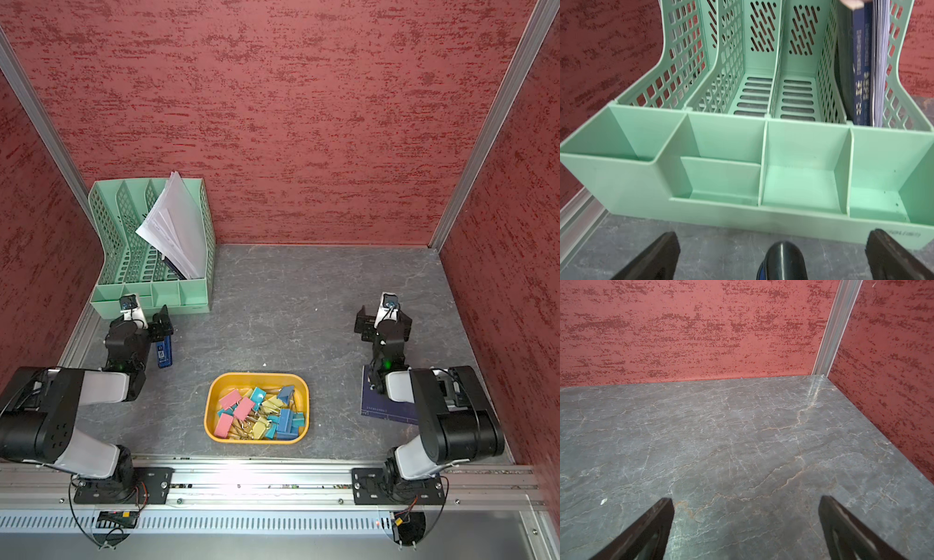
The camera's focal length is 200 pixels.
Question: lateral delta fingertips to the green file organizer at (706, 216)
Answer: left 6.4 centimetres

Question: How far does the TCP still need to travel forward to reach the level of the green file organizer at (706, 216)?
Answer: 7.3 centimetres

